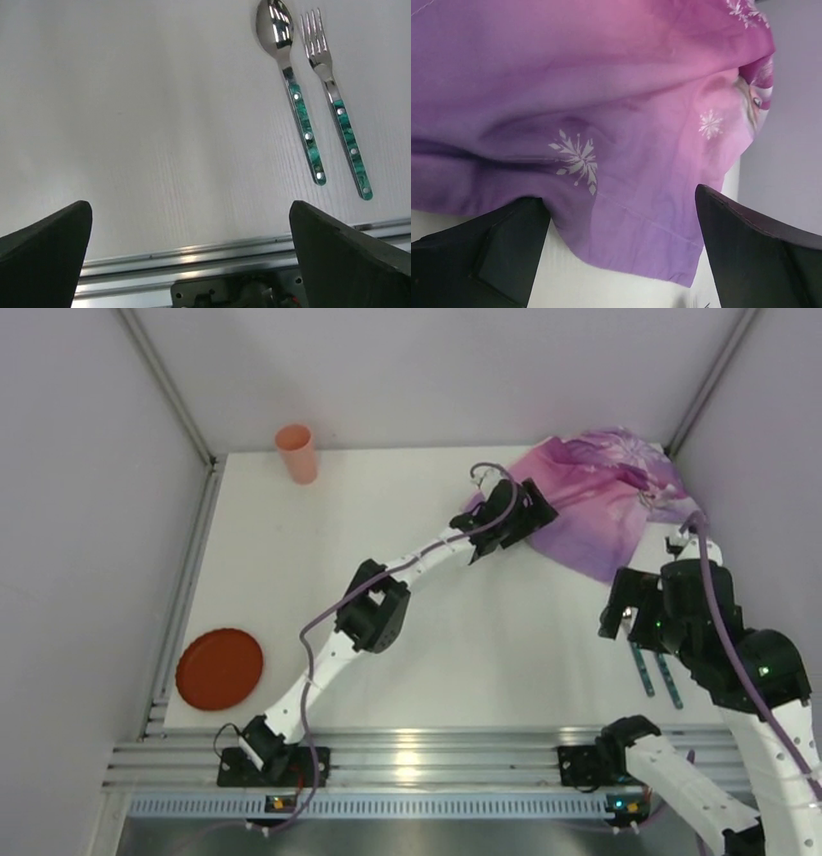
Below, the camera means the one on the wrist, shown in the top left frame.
To bring the tool in line with the spoon at <290, 88>, nudge it right.
